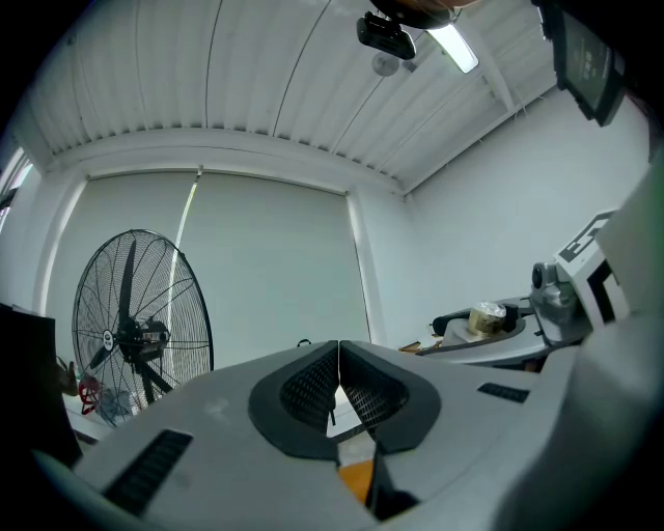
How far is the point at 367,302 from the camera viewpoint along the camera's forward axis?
1.494m

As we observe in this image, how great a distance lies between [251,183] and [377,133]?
1.392m

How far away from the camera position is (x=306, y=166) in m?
1.461

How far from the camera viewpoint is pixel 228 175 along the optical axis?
3.978ft

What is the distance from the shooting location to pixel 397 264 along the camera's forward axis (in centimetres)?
161.6

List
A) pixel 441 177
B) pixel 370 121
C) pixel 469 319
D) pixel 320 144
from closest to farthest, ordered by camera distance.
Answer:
1. pixel 469 319
2. pixel 370 121
3. pixel 320 144
4. pixel 441 177

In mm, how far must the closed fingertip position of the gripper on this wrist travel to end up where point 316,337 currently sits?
1198

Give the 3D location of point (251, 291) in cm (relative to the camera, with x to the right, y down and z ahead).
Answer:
(-59.8, 19.6, 105.8)

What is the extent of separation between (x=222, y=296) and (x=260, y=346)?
0.448m

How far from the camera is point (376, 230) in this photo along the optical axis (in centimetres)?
162.7

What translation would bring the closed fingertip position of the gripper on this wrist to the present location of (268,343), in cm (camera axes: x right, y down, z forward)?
(-47.3, 50.8, 89.0)

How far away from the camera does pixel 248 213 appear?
3.992 ft

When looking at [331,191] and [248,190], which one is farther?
[331,191]

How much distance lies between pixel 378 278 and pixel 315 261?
1.950 ft

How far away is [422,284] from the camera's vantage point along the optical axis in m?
1.731

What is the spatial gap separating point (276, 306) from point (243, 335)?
1.033 ft

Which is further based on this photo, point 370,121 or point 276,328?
point 370,121

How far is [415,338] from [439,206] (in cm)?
166.5

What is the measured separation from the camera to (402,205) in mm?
2083

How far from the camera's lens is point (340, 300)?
1386 mm

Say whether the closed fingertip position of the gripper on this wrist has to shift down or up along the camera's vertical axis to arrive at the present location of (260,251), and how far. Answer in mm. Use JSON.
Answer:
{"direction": "up", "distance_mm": 163}

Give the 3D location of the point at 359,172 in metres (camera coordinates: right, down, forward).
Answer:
(0.305, -1.092, 1.672)

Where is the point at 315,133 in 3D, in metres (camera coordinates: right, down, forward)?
(-0.177, -1.333, 1.296)

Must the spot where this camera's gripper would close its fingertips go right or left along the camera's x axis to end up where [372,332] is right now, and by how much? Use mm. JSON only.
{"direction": "right", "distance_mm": 368}

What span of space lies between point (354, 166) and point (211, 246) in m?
1.694

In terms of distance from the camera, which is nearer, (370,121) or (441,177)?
(370,121)

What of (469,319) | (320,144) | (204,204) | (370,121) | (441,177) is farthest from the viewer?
(441,177)
